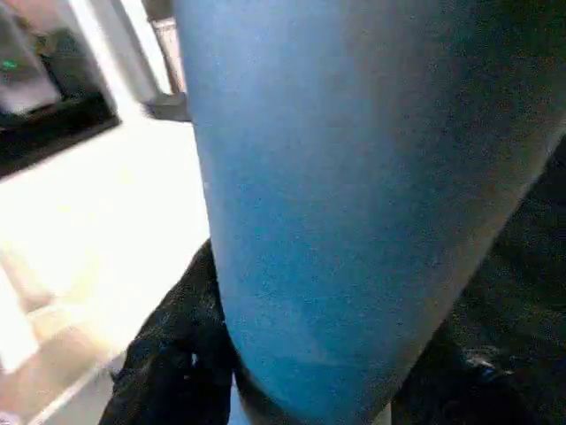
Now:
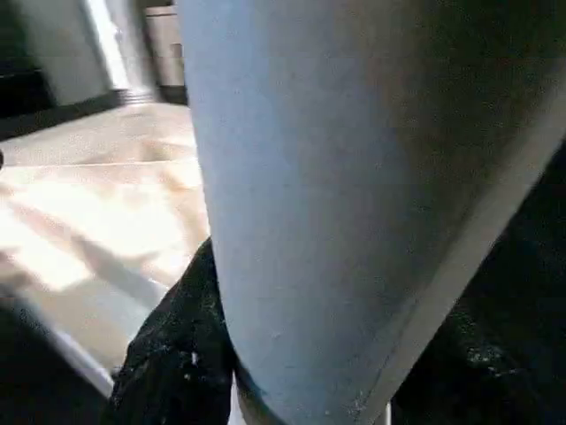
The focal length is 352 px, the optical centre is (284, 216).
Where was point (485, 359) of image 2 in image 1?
on the gripper
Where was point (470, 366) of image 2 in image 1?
on the gripper
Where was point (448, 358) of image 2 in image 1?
on the gripper
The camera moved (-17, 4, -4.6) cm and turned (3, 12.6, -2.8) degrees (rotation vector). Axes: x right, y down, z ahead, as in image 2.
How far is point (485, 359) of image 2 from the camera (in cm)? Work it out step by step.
In image 1: it moves with the camera, so can't triangulate
Estimated depth: about 6.5 cm
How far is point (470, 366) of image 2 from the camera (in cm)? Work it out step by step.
In image 1: it moves with the camera, so can't triangulate
Estimated depth: about 6.6 cm
